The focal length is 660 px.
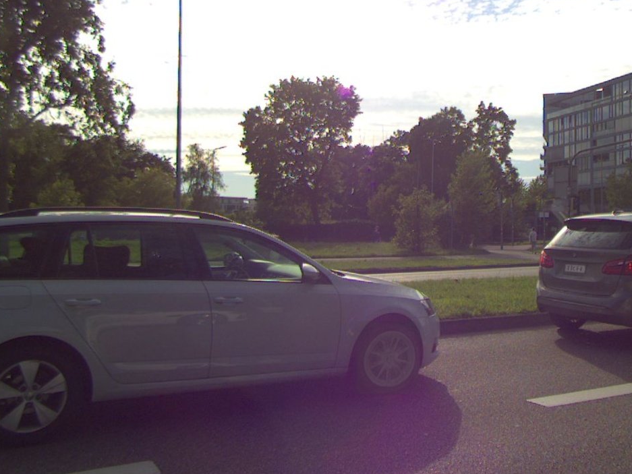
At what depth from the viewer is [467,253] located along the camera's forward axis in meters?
30.9

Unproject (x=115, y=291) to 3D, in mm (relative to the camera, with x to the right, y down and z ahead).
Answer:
(-1329, 347, 4611)

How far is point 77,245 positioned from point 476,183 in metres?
40.2

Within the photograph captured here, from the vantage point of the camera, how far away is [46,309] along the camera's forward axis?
14.5 feet

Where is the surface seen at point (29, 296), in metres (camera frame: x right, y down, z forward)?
(-1.81, 0.36, 4.43)

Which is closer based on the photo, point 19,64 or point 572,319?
point 572,319

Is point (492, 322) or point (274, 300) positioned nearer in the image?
point (274, 300)

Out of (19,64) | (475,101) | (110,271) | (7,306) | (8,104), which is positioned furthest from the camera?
(475,101)

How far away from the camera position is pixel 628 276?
23.8 ft

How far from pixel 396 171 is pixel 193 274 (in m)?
73.8

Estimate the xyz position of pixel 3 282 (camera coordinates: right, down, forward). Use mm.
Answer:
(-1954, 273, 4399)

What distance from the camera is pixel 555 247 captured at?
806cm

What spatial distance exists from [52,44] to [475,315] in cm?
1725

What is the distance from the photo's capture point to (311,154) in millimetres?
77853

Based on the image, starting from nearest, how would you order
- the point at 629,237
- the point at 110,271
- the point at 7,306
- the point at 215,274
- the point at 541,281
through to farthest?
the point at 7,306
the point at 215,274
the point at 110,271
the point at 629,237
the point at 541,281

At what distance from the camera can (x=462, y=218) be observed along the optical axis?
39.6 meters

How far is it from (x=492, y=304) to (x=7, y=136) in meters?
18.7

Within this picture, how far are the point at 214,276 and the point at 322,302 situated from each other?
881 millimetres

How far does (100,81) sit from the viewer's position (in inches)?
784

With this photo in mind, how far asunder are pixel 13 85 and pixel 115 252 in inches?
765

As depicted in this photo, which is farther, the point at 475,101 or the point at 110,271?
the point at 475,101

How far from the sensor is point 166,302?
15.7 feet

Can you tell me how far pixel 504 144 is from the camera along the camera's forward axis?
70.6 m
